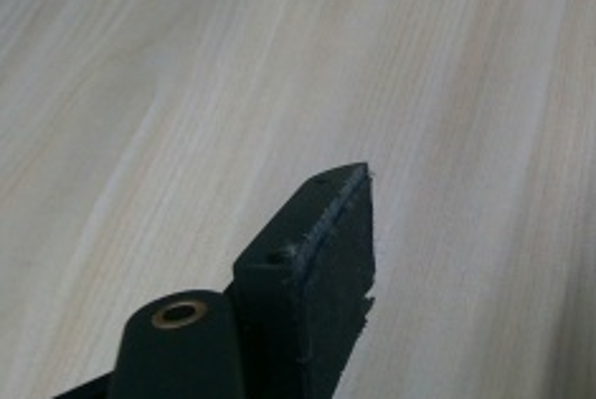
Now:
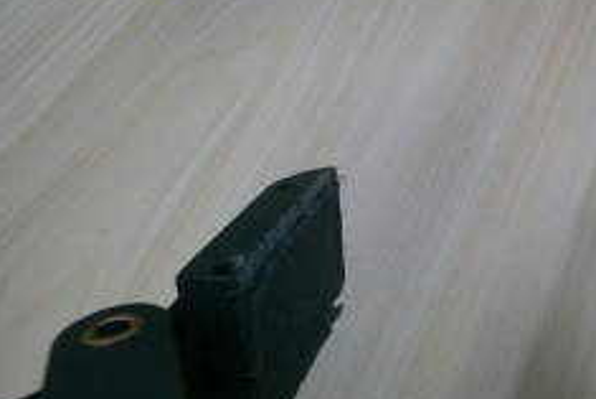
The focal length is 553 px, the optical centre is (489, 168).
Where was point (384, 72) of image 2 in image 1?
[311, 48]
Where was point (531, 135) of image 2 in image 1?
[473, 96]
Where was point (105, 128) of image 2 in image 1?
[23, 149]
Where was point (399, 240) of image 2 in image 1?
hidden
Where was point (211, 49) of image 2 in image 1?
[125, 47]
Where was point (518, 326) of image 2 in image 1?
[471, 307]
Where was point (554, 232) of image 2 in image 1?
[506, 198]
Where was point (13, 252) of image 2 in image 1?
out of view
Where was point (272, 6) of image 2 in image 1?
out of view
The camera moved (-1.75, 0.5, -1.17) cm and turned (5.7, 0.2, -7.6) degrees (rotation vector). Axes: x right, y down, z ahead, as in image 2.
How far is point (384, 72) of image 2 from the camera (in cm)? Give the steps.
In image 1: (311, 48)
Lens distortion: small
Without the rotation = (311, 48) rotated by (-5.7, -0.2, 7.6) degrees = (326, 82)
Disparity in x = 326 - 384 = -58 px
Pixels from centre = 326 - 489 = -163 px
Depth = (focal length * move right - pixels from centre * move ahead) / disparity = (553 * (-1.75) - (-163) * (-1.17)) / (-58) = (-967.75 - 190.71) / (-58) = -1158.46 / (-58) = 20.0 cm
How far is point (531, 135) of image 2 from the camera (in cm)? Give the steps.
In image 1: (473, 96)
Lens distortion: small
Without the rotation = (473, 96) rotated by (-5.7, -0.2, 7.6) degrees = (477, 150)
Disparity in x = 477 - 531 = -54 px
Pixels from centre = 477 - 489 = -12 px
Depth = (focal length * move right - pixels from centre * move ahead) / disparity = (553 * (-1.75) - (-12) * (-1.17)) / (-54) = (-967.75 - 14.04) / (-54) = -981.79 / (-54) = 18.2 cm
